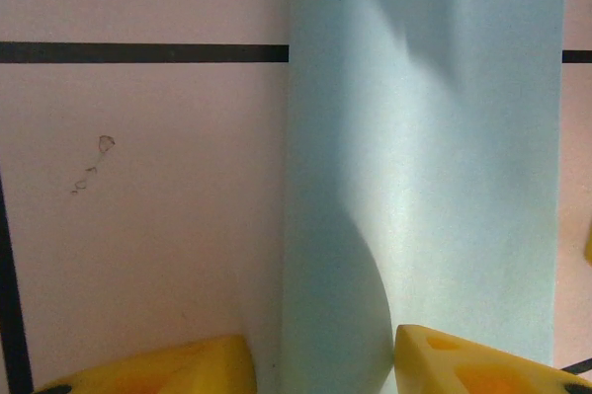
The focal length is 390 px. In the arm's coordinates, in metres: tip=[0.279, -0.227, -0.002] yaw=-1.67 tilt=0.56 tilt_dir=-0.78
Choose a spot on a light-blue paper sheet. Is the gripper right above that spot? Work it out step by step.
Light-blue paper sheet: at (426, 62)
Going straight down, the gripper lands at: (313, 343)
Error right in the image ≈ 0.026 m
Error up in the image ≈ 0.067 m
Image right, in the arm's axes = (cos(yaw), sin(yaw)) = (cos(-1.67), sin(-1.67)) = (-0.099, -0.995)
Image up, in the arm's axes = (-sin(yaw), cos(yaw)) = (0.995, -0.099)
Move = error right * image right + error up * image up = 0.026 * (-0.099, -0.995) + 0.067 * (0.995, -0.099) = (0.064, -0.033) m
New position = tip + move = (0.279, -0.227) + (0.064, -0.033) = (0.343, -0.260) m
Length of the move = sqrt(0.064^2 + (-0.033)^2) = 0.072 m
Lined up (within 0.02 m)? 0.072 >= 0.02, so no
